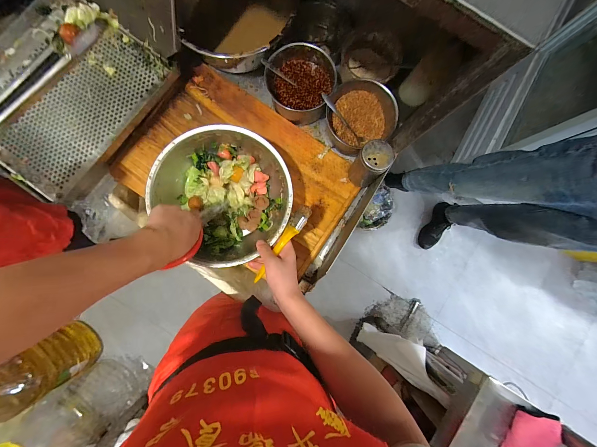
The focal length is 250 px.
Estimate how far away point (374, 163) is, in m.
0.507
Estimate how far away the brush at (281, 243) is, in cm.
48.0
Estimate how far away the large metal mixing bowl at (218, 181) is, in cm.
52.5
